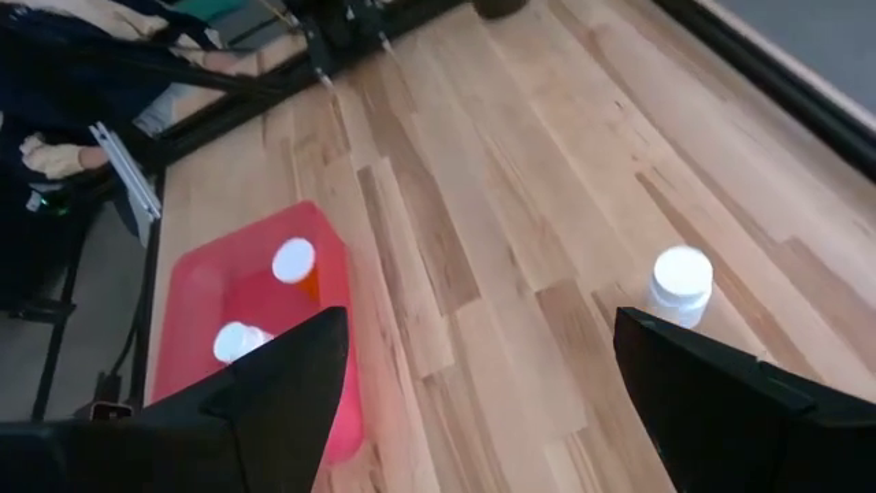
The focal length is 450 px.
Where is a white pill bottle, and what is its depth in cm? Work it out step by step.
Position in the image: (679, 288)
Opposite edges: (651, 275), (709, 294)
Apparent size = √((709 − 651)² + (294 − 275)²) = 61 px
Actual size ≈ 3.8 cm
Depth = focal length × actual size / apparent size = 450 × 3.8 / 61 = 28.0 cm
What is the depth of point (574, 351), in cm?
36.3
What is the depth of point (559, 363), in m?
0.363
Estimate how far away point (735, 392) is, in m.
0.068
